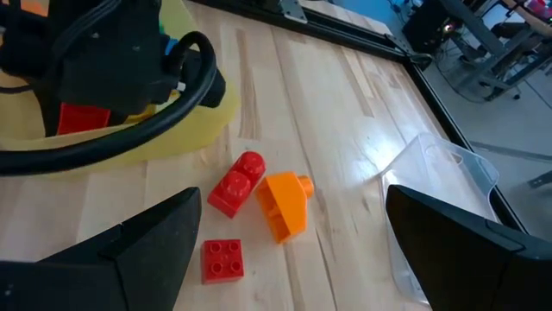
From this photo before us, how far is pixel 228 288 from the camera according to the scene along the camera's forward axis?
240 millimetres

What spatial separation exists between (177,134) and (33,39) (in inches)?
4.92

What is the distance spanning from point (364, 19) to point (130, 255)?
2.700 feet

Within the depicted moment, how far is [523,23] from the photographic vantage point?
111.14 inches

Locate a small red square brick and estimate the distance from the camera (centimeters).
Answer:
[223,258], 23.4 centimeters

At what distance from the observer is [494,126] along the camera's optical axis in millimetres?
3045

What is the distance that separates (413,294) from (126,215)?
301 mm

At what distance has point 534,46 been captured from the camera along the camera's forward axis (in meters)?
2.812

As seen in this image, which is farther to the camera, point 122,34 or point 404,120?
point 404,120

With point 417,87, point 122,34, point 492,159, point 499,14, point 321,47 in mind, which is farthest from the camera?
point 499,14

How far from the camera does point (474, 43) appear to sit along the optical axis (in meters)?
3.245

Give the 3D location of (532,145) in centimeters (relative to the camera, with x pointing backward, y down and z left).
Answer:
(-312.6, -9.3, -288.0)

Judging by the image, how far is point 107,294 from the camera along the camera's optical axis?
56 millimetres

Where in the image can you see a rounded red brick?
(236, 183)

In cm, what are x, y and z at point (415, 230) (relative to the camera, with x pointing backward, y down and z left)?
(-9.0, 2.4, -4.5)

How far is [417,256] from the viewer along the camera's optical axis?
3.54 inches

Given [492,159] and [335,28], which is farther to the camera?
[492,159]

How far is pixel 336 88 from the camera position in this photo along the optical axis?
49.1cm

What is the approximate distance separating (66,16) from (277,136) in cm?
24.7
